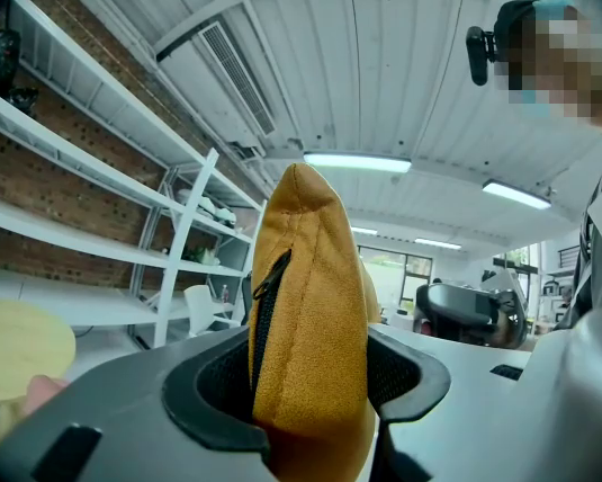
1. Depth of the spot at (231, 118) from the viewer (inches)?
59.9 inches
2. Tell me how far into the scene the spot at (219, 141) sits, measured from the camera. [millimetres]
1825 millimetres
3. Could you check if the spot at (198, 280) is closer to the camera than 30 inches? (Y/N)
N
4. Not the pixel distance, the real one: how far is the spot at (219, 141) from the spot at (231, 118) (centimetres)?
40.5 centimetres
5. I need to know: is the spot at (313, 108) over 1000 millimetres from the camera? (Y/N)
Y
